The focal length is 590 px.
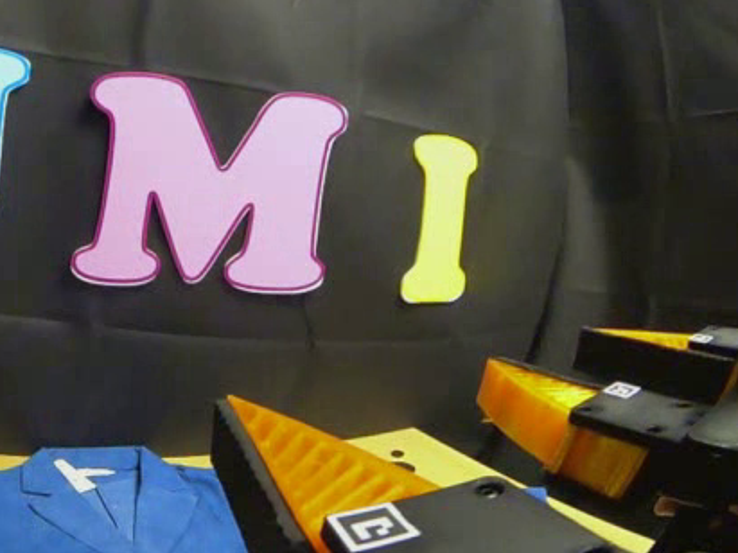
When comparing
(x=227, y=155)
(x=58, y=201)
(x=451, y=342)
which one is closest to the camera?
(x=58, y=201)

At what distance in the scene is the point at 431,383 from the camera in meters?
1.08

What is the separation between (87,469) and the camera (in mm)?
658

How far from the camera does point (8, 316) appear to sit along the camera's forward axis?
0.64 m

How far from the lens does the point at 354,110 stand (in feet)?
2.83

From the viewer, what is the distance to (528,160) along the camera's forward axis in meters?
1.13

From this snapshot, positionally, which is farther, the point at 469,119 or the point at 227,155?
the point at 469,119

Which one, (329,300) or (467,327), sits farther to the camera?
(467,327)

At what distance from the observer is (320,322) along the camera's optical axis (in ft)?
2.95

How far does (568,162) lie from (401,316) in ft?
1.86

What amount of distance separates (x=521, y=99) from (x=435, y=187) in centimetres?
32.1

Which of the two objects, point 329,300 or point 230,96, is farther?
point 329,300

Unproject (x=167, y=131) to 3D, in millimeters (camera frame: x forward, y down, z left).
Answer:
(694, -215, 259)

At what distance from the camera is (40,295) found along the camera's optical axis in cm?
65.2

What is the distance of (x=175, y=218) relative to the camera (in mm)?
721

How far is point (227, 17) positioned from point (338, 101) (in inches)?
8.74

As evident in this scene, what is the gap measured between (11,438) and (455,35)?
1051 mm

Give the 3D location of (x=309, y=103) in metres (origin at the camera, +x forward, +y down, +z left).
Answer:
(0.810, -0.283, 0.078)

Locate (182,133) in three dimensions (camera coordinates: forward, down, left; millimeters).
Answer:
(706, -214, 242)

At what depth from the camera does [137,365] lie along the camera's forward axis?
2.477ft

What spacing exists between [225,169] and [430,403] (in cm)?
64.2

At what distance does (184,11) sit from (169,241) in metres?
0.36

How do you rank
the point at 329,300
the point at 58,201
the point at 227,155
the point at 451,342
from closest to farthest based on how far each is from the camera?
the point at 58,201 → the point at 227,155 → the point at 329,300 → the point at 451,342
